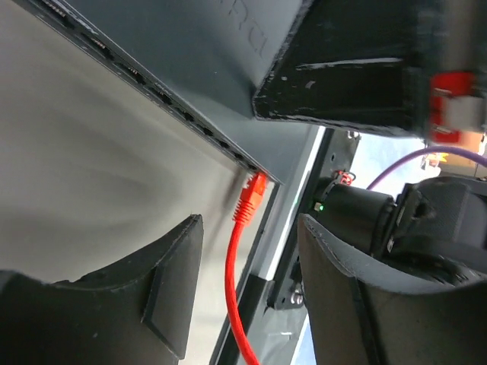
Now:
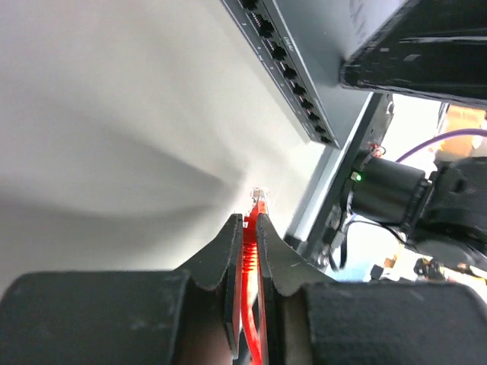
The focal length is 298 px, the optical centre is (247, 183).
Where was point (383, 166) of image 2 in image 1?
[346, 193]
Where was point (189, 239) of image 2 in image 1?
hidden
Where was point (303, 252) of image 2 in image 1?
[271, 292]
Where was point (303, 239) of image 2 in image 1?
[270, 278]
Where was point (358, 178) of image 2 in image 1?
[321, 208]
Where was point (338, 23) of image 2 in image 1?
[234, 58]
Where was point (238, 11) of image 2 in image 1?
[105, 61]
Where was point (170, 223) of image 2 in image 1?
hidden
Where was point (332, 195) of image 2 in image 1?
[294, 230]
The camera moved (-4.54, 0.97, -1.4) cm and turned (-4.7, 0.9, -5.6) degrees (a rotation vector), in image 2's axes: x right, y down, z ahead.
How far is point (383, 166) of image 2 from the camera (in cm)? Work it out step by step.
Same point in image 1: (346, 193)
Lens distortion: small
Corrected for the turn = (346, 193) rotated by (4.7, -0.9, 5.6) degrees = (341, 178)
Disparity in x = 341 - 383 = -42 px
Pixels from centre = 341 - 247 = 94 px
Depth = (focal length · move right - pixels from centre · move ahead) / disparity = (298 · (-4.54) - 94 · (-1.4)) / (-42) = (-1352.92 - (-131.6)) / (-42) = -1221.32 / (-42) = 29.1 cm
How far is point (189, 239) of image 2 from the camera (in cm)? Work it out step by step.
Same point in image 1: hidden, so can't triangulate
Depth ≈ 15.1 cm
